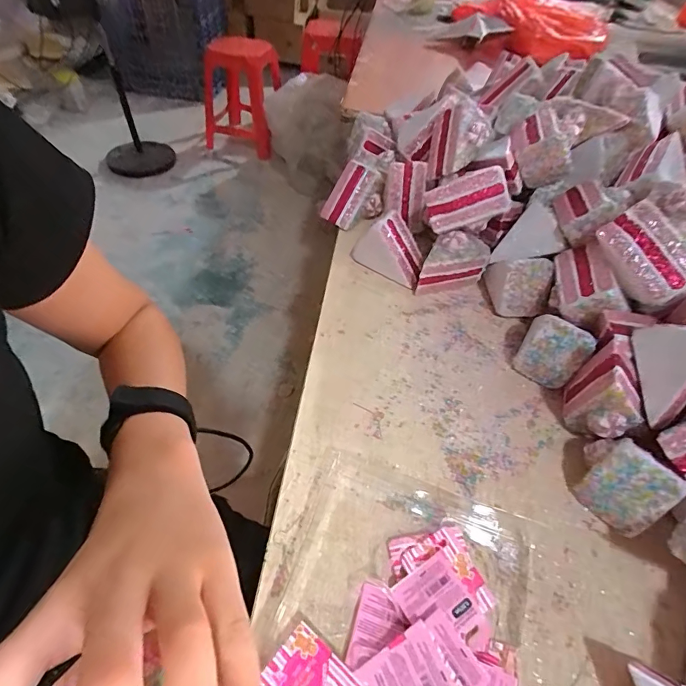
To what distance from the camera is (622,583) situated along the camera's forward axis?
12.46 inches

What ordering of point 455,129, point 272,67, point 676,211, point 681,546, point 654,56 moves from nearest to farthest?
point 681,546
point 676,211
point 455,129
point 654,56
point 272,67

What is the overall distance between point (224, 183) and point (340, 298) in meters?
1.70

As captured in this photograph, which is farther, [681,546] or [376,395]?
[376,395]

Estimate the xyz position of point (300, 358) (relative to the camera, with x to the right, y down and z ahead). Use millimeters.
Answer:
(-131, 48, 1276)

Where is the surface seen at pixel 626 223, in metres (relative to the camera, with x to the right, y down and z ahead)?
(0.263, -0.111, 0.383)

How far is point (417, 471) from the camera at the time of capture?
1.166ft

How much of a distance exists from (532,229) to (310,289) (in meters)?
1.05

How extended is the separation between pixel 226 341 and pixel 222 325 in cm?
6.7

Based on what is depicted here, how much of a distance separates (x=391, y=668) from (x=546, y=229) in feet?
1.45

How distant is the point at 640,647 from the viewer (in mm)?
291

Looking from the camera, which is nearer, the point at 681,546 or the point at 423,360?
the point at 681,546

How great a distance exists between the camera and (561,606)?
0.990ft

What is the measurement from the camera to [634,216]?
37.8cm

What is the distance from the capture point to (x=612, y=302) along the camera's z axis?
1.269 ft

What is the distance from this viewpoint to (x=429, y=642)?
0.26 metres

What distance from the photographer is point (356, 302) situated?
48.2 centimetres

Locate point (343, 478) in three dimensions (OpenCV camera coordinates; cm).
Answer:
(0.0, 11.4, 34.6)

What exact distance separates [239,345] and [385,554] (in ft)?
3.55

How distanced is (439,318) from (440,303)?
0.081ft

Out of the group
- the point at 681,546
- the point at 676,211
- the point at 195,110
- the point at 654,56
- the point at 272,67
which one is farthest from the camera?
the point at 195,110

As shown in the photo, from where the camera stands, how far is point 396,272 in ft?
1.61
